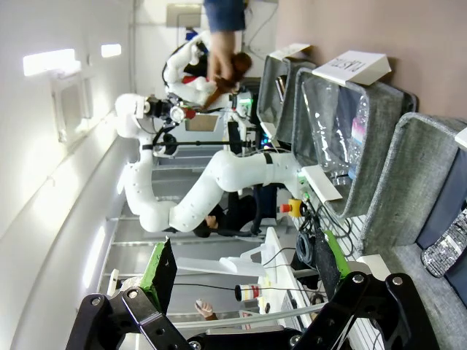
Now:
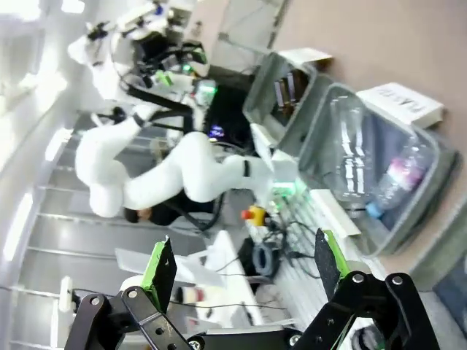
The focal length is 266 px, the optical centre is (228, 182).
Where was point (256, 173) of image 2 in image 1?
[279, 167]
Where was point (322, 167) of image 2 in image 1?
[313, 146]
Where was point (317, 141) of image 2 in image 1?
[302, 125]
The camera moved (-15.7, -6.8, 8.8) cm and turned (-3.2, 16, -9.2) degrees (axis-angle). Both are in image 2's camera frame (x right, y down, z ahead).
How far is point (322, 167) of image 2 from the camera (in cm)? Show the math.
Match in image 1: (313, 146)
Lens distortion: small
Corrected for the turn = (313, 146) rotated by (3.2, -16, 9.2) degrees = (242, 141)
Disparity in x = 242 - 322 = -80 px
Pixels from centre = 242 - 228 = 14 px
Depth = (focal length * move right - pixels from centre * move ahead) / disparity = (266 * (-15.7) - 14 * 8.8) / (-80) = (-4176.2 - 123.2) / (-80) = -4299.4 / (-80) = 53.7 cm
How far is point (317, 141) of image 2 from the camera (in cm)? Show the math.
Match in image 1: (302, 125)
Lens distortion: small
Corrected for the turn = (302, 125) rotated by (3.2, -16, 9.2) degrees = (236, 118)
Disparity in x = 236 - 317 = -81 px
Pixels from centre = 236 - 228 = 8 px
Depth = (focal length * move right - pixels from centre * move ahead) / disparity = (266 * (-15.7) - 8 * 8.8) / (-81) = (-4176.2 - 70.4) / (-81) = -4246.6 / (-81) = 52.4 cm
